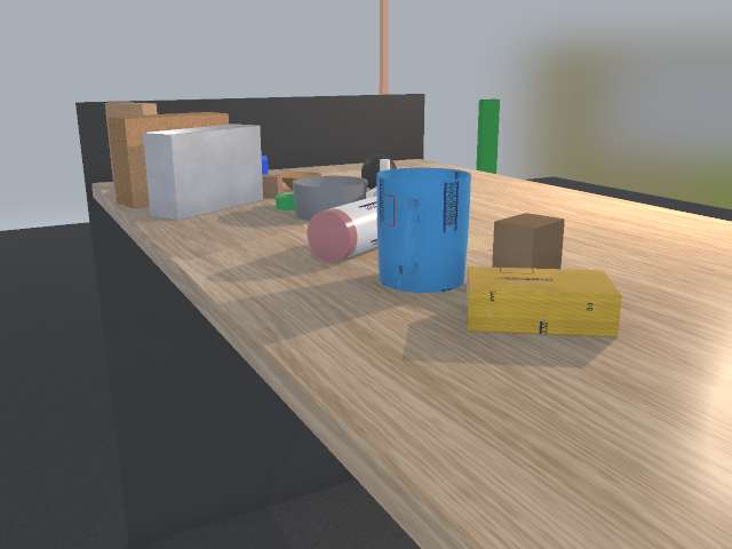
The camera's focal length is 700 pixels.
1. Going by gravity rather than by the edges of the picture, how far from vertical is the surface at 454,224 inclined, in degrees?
1
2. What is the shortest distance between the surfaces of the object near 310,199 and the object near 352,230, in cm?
9.6
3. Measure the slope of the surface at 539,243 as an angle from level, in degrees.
90
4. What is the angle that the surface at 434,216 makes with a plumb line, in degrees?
1
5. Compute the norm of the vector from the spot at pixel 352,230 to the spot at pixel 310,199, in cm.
24.8
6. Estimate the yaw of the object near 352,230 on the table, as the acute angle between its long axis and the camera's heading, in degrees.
33
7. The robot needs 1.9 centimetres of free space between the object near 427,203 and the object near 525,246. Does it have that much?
Yes
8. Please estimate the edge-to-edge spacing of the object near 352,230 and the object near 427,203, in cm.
4.7
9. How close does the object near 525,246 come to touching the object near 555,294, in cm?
6.0
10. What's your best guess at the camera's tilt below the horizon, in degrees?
16
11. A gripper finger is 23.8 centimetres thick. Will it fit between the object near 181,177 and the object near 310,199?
No
